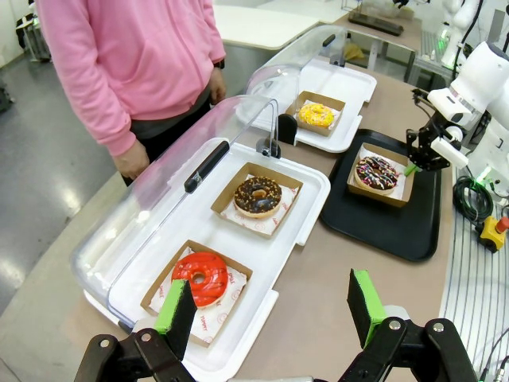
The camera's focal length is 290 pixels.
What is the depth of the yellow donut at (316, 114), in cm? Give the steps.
True span ≈ 9.0 cm
Edges: (300, 110), (333, 118)
Span in the image = √((333 − 300)² + (118 − 110)²) = 34 px
Depth = focal length × true span ÷ span in the image = 290 × 9.0 ÷ 34 = 76.8 cm
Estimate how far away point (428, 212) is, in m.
0.56
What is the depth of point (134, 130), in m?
0.68
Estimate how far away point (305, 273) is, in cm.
48.3
